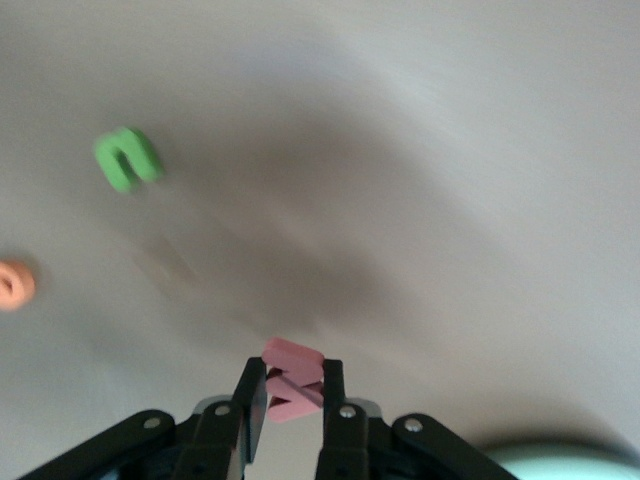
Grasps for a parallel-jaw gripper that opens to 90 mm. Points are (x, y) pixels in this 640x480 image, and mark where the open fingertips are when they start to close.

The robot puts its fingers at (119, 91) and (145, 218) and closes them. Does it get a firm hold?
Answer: Yes

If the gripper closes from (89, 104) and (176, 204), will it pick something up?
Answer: Yes

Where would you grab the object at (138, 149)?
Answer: [[90, 174], [173, 141]]

